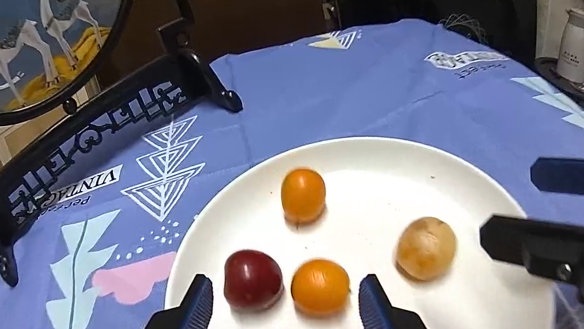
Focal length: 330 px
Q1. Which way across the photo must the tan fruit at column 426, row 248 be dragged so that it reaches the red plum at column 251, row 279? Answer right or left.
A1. Left.

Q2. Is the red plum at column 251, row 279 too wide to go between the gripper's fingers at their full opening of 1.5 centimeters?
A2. Yep.

